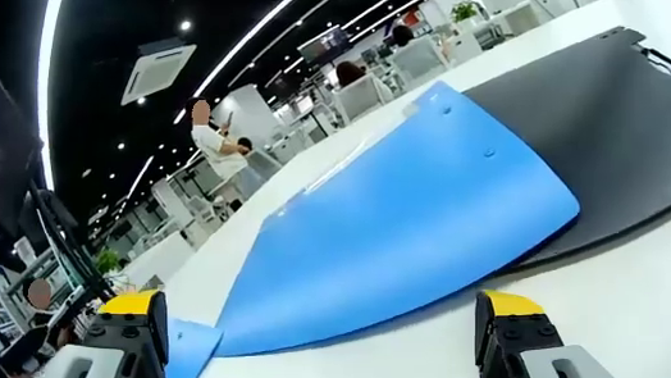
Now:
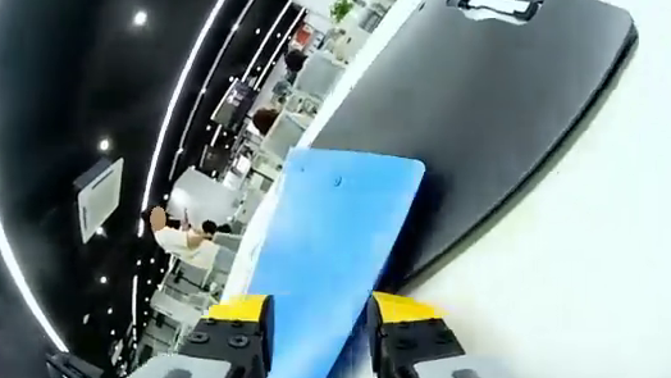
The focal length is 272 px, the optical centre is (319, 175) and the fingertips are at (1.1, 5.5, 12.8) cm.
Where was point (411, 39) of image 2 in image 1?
[584, 56]
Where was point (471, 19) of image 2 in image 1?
[654, 68]
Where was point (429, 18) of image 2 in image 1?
[606, 49]
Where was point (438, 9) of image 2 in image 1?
[622, 46]
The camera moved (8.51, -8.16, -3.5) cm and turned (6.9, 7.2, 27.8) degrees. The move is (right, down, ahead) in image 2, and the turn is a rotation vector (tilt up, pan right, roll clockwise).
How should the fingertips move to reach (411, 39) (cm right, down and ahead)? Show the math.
In image 1: (584, 56)
Lens distortion: too large to triangulate
Depth ≈ 25.6 cm
Right of the camera ≈ 10.0 cm
Down from the camera ≈ -14.8 cm
Offset = (right, down, depth) − fingertips = (10.0, -14.8, 25.6) − (1.1, 5.5, 12.8) = (8.9, -20.3, 12.8) cm
If I closed now, would that point be between the fingertips? no
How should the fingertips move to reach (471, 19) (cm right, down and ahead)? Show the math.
In image 1: (654, 68)
Lens distortion: too large to triangulate
Depth ≈ 16.3 cm
Right of the camera ≈ 12.0 cm
Down from the camera ≈ -12.3 cm
Offset = (right, down, depth) − fingertips = (12.0, -12.3, 16.3) − (1.1, 5.5, 12.8) = (10.9, -17.8, 3.5) cm
If I closed now, would that point be between the fingertips? no
